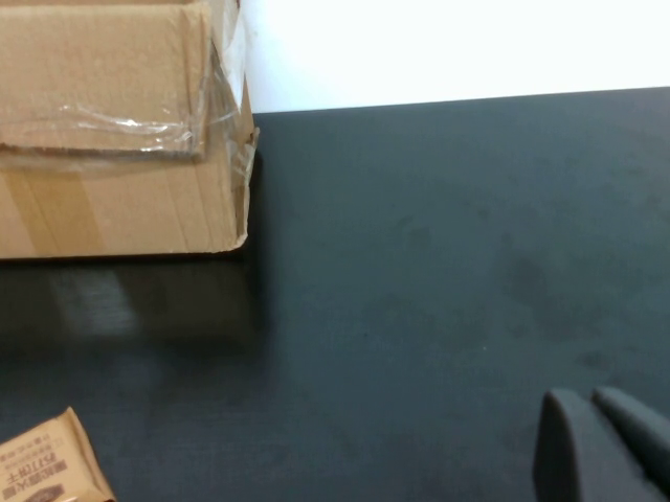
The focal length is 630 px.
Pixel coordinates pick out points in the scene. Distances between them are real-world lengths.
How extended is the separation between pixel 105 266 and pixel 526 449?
1.025 ft

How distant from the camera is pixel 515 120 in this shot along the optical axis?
60.9 cm

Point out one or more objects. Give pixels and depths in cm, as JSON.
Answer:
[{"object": "empty box", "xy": [115, 136], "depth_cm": 41.8}]

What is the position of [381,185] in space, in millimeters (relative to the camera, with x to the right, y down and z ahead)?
(41, -67, 535)

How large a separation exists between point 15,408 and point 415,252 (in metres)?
0.282

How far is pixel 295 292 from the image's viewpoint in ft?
1.457

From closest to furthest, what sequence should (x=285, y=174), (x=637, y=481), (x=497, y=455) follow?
1. (x=637, y=481)
2. (x=497, y=455)
3. (x=285, y=174)

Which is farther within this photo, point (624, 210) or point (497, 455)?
point (624, 210)

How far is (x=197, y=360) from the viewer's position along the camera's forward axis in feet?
1.315

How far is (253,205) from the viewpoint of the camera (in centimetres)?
51.6

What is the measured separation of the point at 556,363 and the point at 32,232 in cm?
36.9

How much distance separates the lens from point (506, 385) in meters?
0.386

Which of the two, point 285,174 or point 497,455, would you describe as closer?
point 497,455

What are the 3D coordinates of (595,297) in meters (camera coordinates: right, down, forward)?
(0.180, 0.023, 0.439)

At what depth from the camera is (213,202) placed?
0.448m

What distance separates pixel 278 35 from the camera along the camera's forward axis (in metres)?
0.596

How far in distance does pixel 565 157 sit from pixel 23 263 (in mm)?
452

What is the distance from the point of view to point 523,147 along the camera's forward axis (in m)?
0.574
